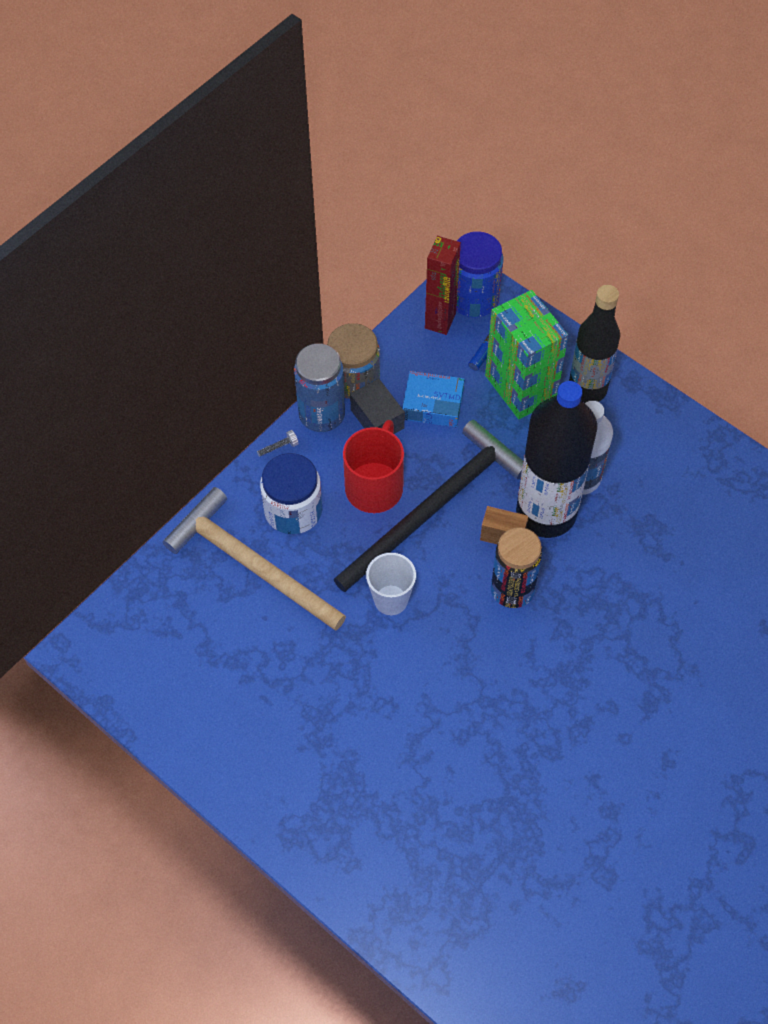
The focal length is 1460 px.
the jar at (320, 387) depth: 2.06m
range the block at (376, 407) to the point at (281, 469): 0.20m
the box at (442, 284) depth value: 2.14m
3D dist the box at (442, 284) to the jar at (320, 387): 0.25m
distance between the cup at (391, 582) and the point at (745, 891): 0.62m
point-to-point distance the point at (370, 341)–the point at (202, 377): 0.61m
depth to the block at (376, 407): 2.13m
